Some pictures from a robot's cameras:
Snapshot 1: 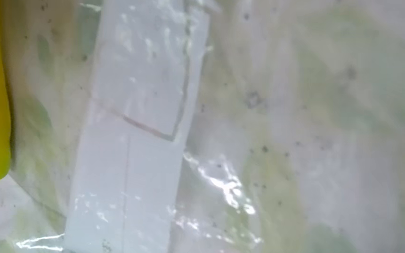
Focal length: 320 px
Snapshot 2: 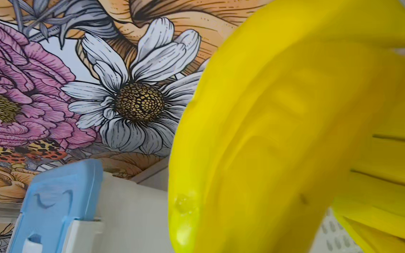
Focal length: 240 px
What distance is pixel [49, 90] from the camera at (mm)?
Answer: approximately 396 mm
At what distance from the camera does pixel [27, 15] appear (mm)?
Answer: approximately 291 mm
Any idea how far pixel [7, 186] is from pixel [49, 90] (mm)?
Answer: approximately 447 mm
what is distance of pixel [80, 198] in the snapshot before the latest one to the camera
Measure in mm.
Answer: approximately 156 mm
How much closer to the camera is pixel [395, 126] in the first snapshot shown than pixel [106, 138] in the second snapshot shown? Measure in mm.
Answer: 446 mm
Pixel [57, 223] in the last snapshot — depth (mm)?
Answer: approximately 375 mm
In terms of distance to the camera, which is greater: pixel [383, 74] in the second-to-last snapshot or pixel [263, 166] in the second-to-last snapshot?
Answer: pixel [263, 166] in the second-to-last snapshot
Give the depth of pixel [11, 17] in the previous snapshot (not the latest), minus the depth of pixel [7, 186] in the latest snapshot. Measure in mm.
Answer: -513 mm
